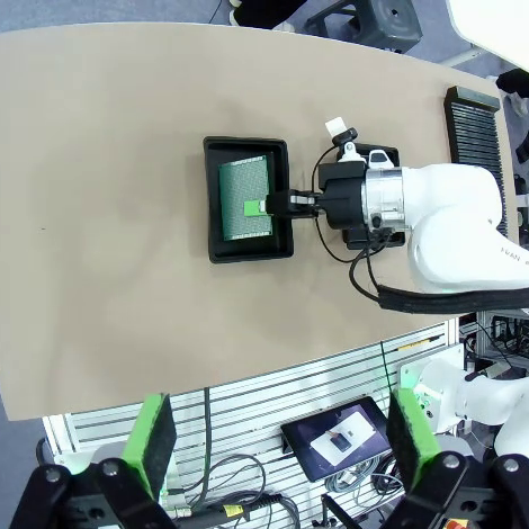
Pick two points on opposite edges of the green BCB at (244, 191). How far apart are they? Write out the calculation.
Real size ≈ 12.5 cm
Opposite edges: (242, 160), (248, 237)
Size in pixels = sqrt((248 - 242)^2 + (237 - 160)^2) = 77 px
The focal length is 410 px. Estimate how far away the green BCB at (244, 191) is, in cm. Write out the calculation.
Distance = focal length * real size / size in pixels = 410 * 12.5 / 77 = 66.6 cm
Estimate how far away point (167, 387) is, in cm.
59.7
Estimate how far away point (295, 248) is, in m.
0.68
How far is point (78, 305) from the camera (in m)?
0.53
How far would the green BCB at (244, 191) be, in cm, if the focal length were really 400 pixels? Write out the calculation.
Distance = focal length * real size / size in pixels = 400 * 12.5 / 77 = 64.9 cm
